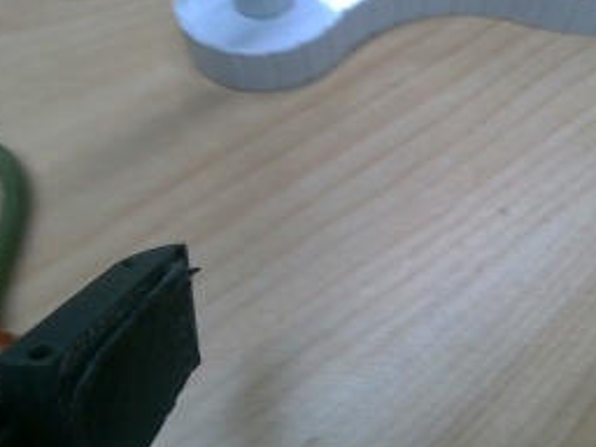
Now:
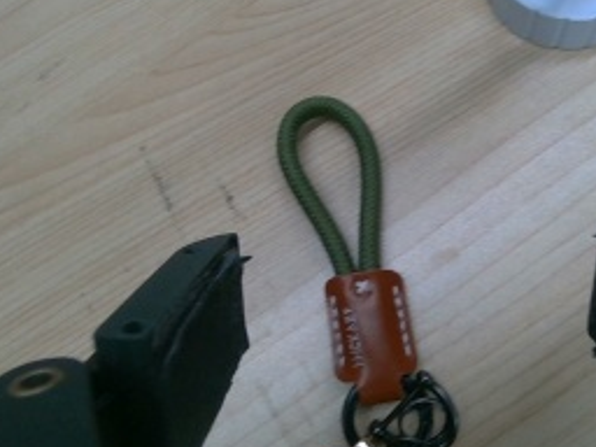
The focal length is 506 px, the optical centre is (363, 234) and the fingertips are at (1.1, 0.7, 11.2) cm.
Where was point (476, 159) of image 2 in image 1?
[144, 202]
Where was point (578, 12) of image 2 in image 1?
[252, 47]
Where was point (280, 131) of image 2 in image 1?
out of view
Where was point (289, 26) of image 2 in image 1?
out of view
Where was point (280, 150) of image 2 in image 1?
out of view
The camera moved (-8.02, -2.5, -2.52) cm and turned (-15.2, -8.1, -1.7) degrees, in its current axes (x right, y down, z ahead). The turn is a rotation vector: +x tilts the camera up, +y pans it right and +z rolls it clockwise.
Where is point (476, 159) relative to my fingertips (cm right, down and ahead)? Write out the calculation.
Match in image 1: (144, 202)
Lens distortion: small
With the camera's turn undone = (144, 202) rotated by (15.2, 8.1, 1.7) degrees = (219, 61)
Disparity in x = 219 − 476 = -257 px
Pixels from centre = 219 − 363 = -144 px
Depth = (focal length × move right − pixels from centre × move ahead) ÷ disparity = (506 × (-8.02) − (-144) × (-2.52)) ÷ (-257) = (-4058.12 − 362.88) ÷ (-257) = -4421 ÷ (-257) = 17.2 cm
Right of the camera = (x − centre x) × depth ÷ focal length = (476 − 363) × 17.2 ÷ 506 = 3.8 cm
Down from the camera = (y − centre y) × depth ÷ focal length = (159 − 234) × 17.2 ÷ 506 = -2.5 cm
Offset = (right, down, depth) − fingertips = (3.8, -2.5, 17.2) − (1.1, 0.7, 11.2) = (2.7, -3.2, 6.0) cm
Would the fingertips close on that exact spot? no
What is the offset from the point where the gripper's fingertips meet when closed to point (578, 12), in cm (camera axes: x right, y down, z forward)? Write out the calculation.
Match in image 1: (252, 47)
Lens distortion: small
With the camera's turn undone = (252, 47) rotated by (15.2, 8.1, 1.7) degrees = (323, -123)
Disparity in x = 323 − 578 = -255 px
Pixels from centre = 323 − 363 = -40 px
Depth = (focal length × move right − pixels from centre × move ahead) ÷ disparity = (506 × (-8.02) − (-40) × (-2.52)) ÷ (-255) = (-4058.12 − 100.8) ÷ (-255) = -4158.92 ÷ (-255) = 16.3 cm
Right of the camera = (x − centre x) × depth ÷ focal length = (578 − 363) × 16.3 ÷ 506 = 6.9 cm
Down from the camera = (y − centre y) × depth ÷ focal length = (12 − 234) × 16.3 ÷ 506 = -7.2 cm
Offset = (right, down, depth) − fingertips = (6.9, -7.2, 16.3) − (1.1, 0.7, 11.2) = (5.8, -7.9, 5.1) cm
Would the fingertips close on that exact spot? no
